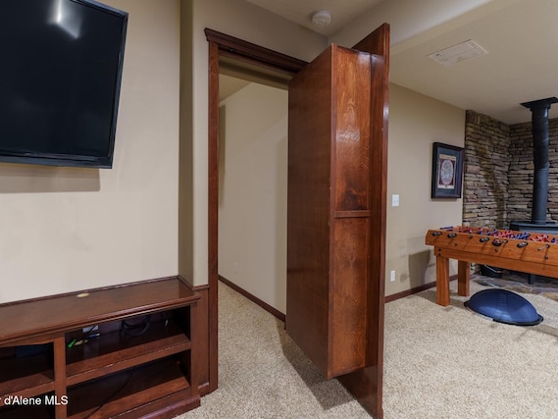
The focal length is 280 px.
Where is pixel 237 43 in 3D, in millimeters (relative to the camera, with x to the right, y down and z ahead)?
(-261, -1055, 1778)

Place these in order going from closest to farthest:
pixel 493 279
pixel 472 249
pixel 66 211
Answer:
pixel 66 211
pixel 472 249
pixel 493 279

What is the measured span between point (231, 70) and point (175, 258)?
4.81ft

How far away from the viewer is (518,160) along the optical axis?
15.4 feet

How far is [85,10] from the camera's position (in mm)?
1328

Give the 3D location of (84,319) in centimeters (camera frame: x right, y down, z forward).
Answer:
(-88, 50, 128)

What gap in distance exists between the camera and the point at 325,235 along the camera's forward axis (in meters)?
1.56

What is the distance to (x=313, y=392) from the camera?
1784 millimetres

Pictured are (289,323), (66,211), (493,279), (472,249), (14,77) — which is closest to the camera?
(14,77)

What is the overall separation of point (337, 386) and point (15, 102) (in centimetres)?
235

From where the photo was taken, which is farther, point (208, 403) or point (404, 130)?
point (404, 130)

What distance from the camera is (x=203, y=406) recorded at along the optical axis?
165 centimetres

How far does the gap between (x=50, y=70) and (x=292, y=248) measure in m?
1.62

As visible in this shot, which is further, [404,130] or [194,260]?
[404,130]

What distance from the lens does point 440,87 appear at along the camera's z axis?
10.5 feet

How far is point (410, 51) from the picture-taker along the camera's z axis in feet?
7.91

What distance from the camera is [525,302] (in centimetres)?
286

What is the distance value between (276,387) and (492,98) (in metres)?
4.11

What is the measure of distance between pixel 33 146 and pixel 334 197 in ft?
4.89

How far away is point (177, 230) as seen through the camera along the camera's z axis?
188 centimetres

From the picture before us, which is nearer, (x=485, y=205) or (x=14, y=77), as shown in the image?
(x=14, y=77)

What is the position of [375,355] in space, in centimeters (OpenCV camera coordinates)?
(54, 82, 157)

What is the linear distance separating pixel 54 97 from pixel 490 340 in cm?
352
